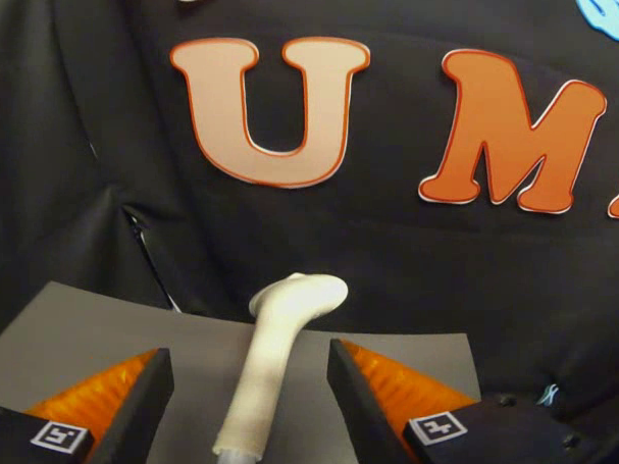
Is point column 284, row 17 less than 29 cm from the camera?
no

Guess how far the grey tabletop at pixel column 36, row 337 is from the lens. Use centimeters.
Estimated at 27.1 cm.

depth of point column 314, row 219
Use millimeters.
Roughly 707 mm from the viewpoint.

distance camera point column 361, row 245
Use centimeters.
Approximately 72.0 cm.

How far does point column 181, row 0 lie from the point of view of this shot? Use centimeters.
Its depth is about 41.4 cm.

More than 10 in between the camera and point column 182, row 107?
yes

